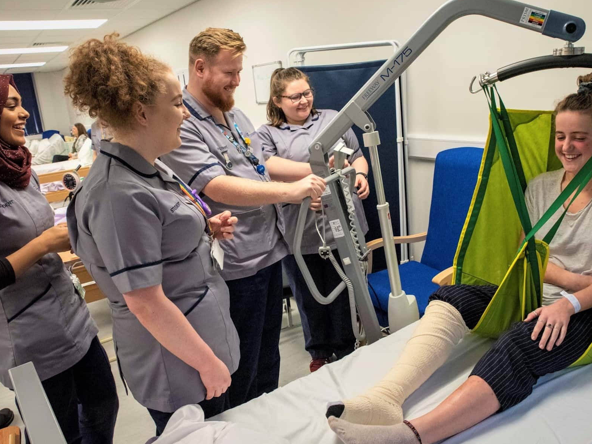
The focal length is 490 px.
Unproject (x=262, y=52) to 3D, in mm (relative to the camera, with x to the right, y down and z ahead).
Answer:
(-327, -1677, 4838)

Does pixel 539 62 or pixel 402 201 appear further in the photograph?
pixel 402 201

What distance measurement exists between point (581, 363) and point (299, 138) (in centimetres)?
150

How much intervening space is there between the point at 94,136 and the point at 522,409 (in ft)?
5.14

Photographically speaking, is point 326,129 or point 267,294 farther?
point 267,294

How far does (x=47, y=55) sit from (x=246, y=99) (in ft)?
18.1

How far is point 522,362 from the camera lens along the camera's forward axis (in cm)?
133

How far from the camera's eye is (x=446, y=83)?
277 centimetres

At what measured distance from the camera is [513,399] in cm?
127

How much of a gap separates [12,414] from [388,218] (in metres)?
2.24

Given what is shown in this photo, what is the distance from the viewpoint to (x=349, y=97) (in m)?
2.84

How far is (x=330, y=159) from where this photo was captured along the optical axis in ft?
6.69

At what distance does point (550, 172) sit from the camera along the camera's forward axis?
1720mm

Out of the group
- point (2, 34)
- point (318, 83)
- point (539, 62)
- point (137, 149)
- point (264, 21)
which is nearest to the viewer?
point (137, 149)

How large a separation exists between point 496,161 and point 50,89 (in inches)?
515

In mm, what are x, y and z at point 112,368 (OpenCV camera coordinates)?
(-1152, 917, 3102)

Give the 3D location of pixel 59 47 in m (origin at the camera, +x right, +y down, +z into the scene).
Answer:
(-3.87, -2.86, 8.16)

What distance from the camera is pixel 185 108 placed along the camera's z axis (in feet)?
4.33

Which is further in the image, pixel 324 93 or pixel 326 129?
pixel 324 93

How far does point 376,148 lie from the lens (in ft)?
4.92

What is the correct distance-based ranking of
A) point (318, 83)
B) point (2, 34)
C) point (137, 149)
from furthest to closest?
point (2, 34) > point (318, 83) > point (137, 149)

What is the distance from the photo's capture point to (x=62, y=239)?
4.62ft

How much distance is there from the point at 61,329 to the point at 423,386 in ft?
3.63
